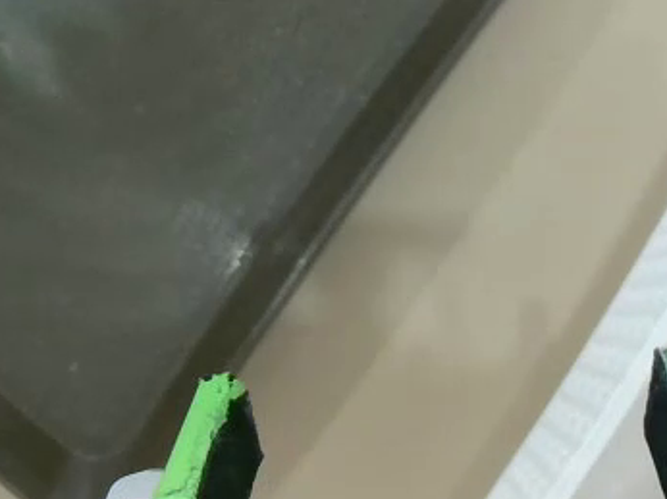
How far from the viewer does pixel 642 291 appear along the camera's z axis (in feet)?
0.702

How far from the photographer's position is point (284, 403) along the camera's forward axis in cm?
25.0

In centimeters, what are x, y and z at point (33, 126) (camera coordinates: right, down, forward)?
(-11.8, -4.6, 25.2)

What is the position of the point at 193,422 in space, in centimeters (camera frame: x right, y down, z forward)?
(-2.6, 3.1, 12.3)

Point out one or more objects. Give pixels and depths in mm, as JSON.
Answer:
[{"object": "dark brown rectangular tray", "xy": [168, 70], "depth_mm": 252}]

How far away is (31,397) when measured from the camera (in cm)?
24.7

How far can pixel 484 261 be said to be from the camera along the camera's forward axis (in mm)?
250

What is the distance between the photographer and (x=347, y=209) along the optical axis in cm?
25.2

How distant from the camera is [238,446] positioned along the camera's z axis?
0.129 meters

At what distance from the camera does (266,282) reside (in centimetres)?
25.0

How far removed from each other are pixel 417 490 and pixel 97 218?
15.4 centimetres

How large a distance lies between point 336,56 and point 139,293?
11.2 cm

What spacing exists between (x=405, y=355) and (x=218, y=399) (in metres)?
0.130

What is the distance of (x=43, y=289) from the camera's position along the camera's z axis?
249 mm

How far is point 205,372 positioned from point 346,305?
5.7 centimetres
